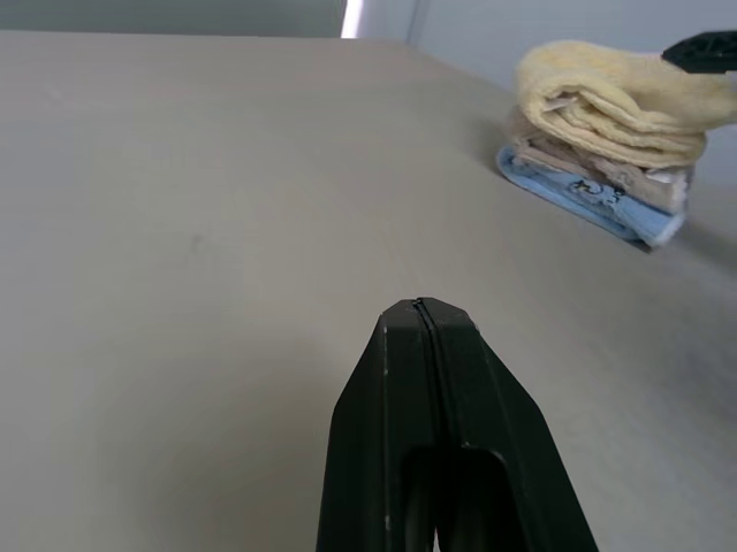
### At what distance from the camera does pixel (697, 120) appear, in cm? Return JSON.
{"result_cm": 33.6}

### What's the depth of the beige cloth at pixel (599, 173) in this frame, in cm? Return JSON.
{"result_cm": 36.8}

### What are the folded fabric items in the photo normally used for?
They are normally used for drying or wiping things.

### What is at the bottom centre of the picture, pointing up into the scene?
It is the black gripper of the robot or hand-held device.

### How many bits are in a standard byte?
Eight bits

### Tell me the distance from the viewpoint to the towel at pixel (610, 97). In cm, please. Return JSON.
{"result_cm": 35.0}

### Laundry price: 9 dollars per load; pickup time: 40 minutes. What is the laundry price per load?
The laundry price is 9 dollars per load.

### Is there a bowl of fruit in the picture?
No, there isn't.

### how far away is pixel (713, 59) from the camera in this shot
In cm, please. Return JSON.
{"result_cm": 30.5}

